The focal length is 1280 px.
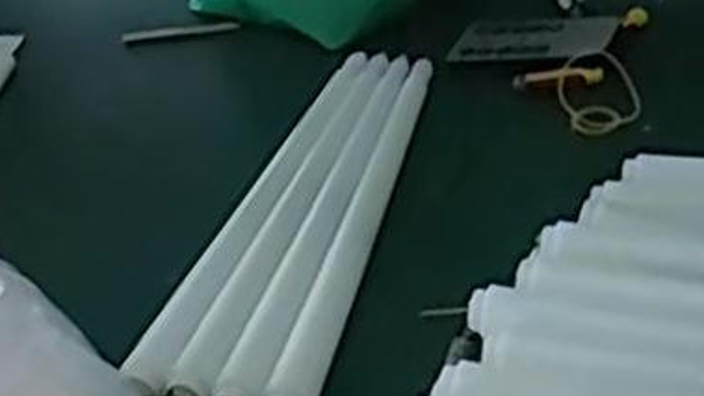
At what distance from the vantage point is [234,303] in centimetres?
51.4

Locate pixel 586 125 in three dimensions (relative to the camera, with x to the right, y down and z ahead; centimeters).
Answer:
(10.8, -3.3, 60.1)

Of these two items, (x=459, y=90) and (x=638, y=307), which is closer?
(x=638, y=307)

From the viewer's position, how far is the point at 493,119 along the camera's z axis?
613 mm

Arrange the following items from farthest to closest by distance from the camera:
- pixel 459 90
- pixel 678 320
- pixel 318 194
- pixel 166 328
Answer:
pixel 459 90 → pixel 318 194 → pixel 166 328 → pixel 678 320

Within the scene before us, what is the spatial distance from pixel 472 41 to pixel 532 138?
3.66 inches

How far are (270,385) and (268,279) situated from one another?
0.208ft

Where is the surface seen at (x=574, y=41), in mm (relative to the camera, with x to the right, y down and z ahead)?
(108, -76, 633)

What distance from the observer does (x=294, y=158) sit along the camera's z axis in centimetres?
59.4

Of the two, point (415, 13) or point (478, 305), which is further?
point (415, 13)

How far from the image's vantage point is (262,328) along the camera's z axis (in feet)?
1.641

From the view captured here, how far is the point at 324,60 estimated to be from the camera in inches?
27.28

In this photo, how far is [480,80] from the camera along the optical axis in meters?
0.642

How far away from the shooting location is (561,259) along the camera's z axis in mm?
477

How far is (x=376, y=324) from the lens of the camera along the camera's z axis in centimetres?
51.1

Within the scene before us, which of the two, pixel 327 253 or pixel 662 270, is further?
pixel 327 253

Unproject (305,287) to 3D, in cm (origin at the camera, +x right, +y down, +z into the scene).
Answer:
(-1.9, 3.6, 52.0)

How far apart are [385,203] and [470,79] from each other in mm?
106

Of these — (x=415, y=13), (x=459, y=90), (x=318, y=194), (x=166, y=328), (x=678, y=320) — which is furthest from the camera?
(x=415, y=13)

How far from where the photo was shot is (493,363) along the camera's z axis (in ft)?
1.437

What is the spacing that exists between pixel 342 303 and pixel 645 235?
122 mm

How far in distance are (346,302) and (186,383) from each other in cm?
7.5

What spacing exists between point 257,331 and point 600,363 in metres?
0.137
